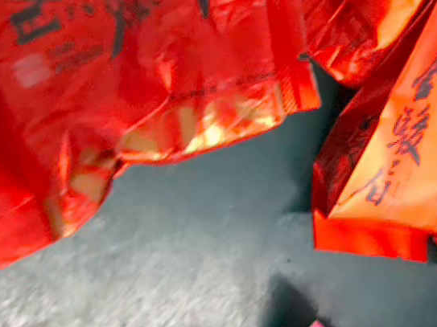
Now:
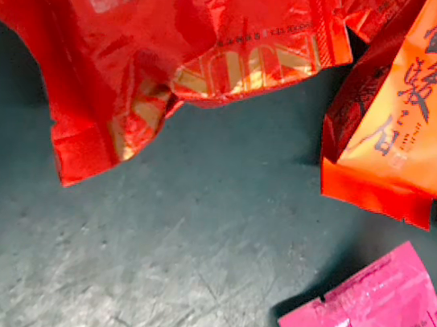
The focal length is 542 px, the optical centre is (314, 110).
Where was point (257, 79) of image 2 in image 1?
[214, 135]
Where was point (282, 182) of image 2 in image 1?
[251, 225]
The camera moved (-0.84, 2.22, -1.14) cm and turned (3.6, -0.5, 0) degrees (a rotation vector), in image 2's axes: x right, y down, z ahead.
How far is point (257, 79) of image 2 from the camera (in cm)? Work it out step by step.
In image 1: (214, 135)
Lens distortion: small
Corrected for the turn = (214, 135) rotated by (-3.6, 0.5, 0) degrees = (218, 169)
Disparity in y = 169 - 79 = 90 px
Pixels from centre = 169 - 110 = 59 px
Depth = (focal length × move down - pixels from centre × move ahead) / disparity = (542 × 2.22 - 59 × (-1.14)) / 90 = (1203.24 - (-67.26)) / 90 = 1270.5 / 90 = 14.1 cm
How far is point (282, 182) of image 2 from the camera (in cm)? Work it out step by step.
In image 1: (251, 225)
Lens distortion: small, but non-square pixels can throw off triangulation
Depth ≈ 18.0 cm
